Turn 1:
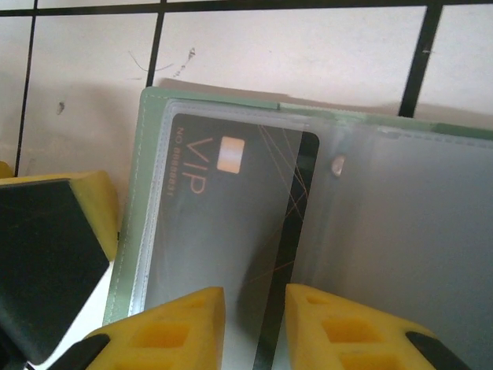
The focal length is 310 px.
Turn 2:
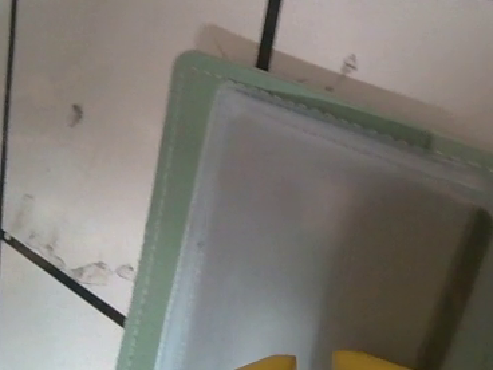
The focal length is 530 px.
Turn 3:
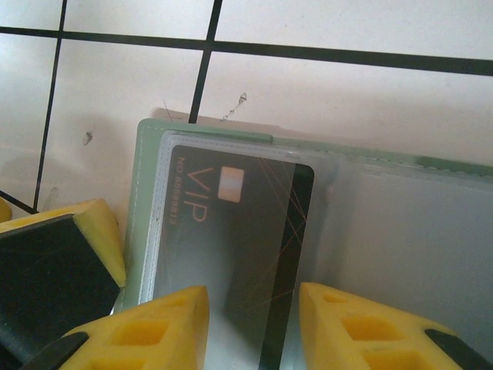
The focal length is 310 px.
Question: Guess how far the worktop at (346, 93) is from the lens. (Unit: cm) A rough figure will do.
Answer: 9 cm

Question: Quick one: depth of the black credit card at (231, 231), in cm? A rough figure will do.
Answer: 10 cm

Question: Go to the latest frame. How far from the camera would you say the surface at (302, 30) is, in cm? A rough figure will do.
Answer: 10 cm

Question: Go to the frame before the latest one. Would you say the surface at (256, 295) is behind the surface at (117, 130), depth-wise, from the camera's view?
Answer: Nope

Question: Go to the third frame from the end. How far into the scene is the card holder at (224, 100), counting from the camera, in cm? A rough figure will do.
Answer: 11 cm

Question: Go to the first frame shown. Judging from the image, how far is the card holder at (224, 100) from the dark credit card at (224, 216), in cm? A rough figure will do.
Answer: 4 cm

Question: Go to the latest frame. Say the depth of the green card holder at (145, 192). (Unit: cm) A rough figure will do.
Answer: 12 cm

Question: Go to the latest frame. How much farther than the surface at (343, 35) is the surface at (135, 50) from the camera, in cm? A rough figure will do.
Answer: 4 cm

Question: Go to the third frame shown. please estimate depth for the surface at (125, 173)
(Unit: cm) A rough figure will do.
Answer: 14 cm

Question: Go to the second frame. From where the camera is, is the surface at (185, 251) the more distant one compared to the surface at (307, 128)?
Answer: Yep

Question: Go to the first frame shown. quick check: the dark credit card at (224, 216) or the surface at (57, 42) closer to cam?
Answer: The dark credit card at (224, 216)

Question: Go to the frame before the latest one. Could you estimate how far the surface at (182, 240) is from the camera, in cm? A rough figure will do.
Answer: 13 cm

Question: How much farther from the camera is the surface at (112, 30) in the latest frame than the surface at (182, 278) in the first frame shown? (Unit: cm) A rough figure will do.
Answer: 3 cm

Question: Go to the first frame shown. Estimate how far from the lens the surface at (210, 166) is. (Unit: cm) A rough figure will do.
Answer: 11 cm

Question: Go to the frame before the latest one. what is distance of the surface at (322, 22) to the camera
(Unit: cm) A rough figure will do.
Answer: 10 cm

